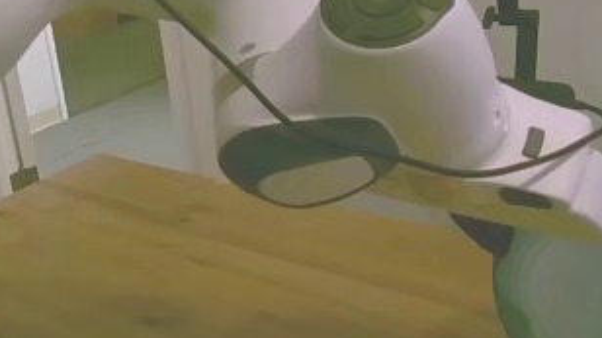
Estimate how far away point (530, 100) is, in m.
0.502
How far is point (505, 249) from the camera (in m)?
0.626
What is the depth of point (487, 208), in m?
0.553
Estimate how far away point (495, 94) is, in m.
0.472
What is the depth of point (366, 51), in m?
0.403
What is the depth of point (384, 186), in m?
0.604
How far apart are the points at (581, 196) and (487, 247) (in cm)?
17.0
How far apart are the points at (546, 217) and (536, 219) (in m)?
0.010
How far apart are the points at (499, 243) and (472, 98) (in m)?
0.238
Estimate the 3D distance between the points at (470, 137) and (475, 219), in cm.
16.5
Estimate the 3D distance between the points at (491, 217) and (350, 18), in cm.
24.3
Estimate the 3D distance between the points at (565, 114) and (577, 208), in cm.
5.9
